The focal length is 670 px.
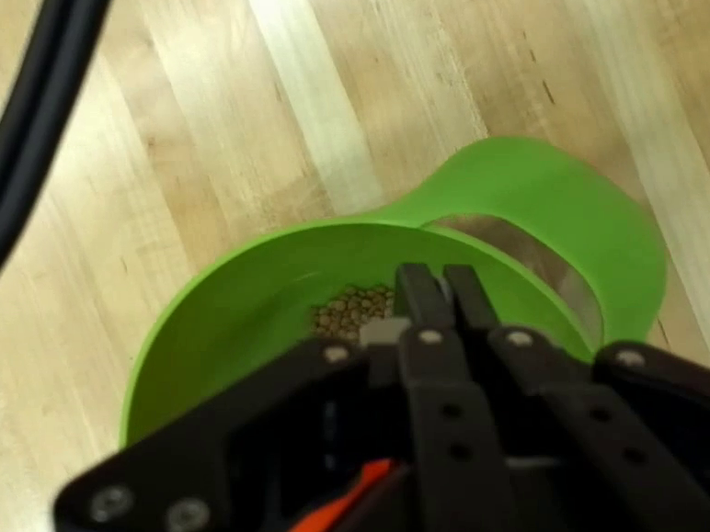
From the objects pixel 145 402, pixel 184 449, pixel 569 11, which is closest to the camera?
pixel 184 449

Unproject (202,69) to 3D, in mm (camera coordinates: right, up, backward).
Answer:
(-75, 97, -325)

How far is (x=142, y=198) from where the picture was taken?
0.339m

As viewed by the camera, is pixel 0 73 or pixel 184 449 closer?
pixel 184 449

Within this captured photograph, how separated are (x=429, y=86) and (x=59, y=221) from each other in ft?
0.663

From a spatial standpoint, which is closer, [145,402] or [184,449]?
[184,449]

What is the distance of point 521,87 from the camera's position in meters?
0.306

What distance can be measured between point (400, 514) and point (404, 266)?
0.085 m

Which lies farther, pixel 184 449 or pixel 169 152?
pixel 169 152

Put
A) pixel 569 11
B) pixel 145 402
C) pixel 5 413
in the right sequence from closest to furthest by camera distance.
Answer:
pixel 145 402 < pixel 569 11 < pixel 5 413

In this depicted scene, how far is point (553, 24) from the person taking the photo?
30.0 cm

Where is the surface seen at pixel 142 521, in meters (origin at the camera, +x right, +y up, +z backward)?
(-0.026, -0.031, -0.082)

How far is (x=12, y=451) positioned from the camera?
369mm

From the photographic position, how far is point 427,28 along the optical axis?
1.010 feet

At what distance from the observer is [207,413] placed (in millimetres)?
103

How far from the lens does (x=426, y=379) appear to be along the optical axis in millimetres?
110

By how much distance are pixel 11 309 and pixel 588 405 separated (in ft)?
1.105

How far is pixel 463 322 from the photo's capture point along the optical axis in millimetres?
143

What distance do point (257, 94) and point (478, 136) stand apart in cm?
10.7

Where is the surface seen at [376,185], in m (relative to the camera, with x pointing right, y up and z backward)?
(0.010, 0.039, -0.322)

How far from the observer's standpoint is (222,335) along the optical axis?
0.282m

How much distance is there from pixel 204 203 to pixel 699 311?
235 mm

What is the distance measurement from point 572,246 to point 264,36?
18.7 cm
